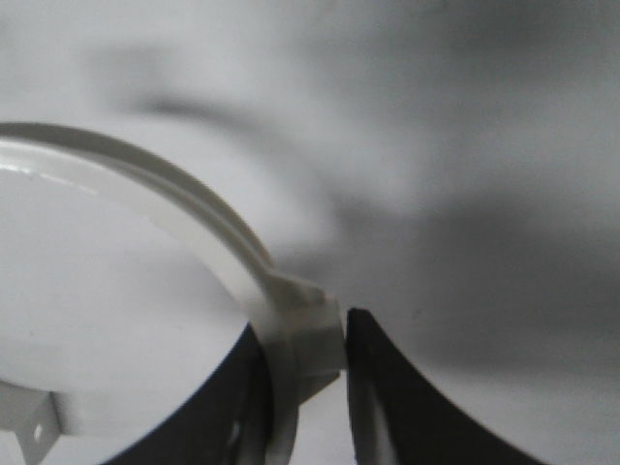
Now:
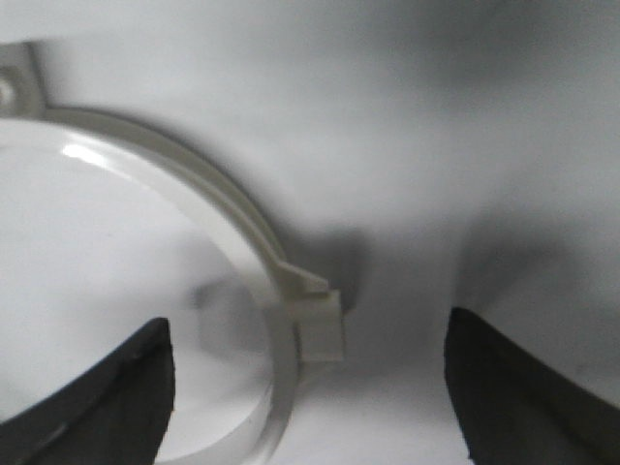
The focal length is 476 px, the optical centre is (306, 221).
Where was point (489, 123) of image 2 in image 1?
[323, 99]
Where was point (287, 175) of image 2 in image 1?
[166, 136]
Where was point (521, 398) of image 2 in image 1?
on the gripper
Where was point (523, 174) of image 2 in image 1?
[353, 142]
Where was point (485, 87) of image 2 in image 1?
[318, 70]
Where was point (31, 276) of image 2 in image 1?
out of view
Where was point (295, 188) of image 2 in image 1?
[174, 147]
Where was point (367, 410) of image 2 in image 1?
hidden
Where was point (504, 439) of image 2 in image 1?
on the gripper
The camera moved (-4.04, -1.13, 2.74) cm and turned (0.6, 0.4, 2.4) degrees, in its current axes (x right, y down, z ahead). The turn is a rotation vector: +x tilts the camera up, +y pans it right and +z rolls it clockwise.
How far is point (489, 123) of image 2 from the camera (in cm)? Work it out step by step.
In image 1: (323, 99)
Lens distortion: small
With the camera's turn undone = (323, 99) rotated by (-0.6, -0.4, -2.4) degrees = (315, 104)
Shift in x = 315 − 489 = -174 px
Pixels from centre = 315 − 306 = 9 px
Depth = (focal length × move right − pixels from centre × move ahead) / shift = (476 × (-4.04) − 9 × 2.74) / (-174) = (-1923.04 − 24.66) / (-174) = -1947.7 / (-174) = 11.2 cm
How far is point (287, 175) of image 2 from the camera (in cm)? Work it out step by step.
In image 1: (166, 136)
Lens distortion: small
With the camera's turn undone = (166, 136) rotated by (-0.6, -0.4, -2.4) degrees = (159, 147)
Shift in x = 159 − 287 = -128 px
Pixels from centre = 159 − 306 = -147 px
Depth = (focal length × move right − pixels from centre × move ahead) / shift = (476 × (-4.04) − (-147) × 2.74) / (-128) = (-1923.04 − (-402.78)) / (-128) = -1520.26 / (-128) = 11.9 cm
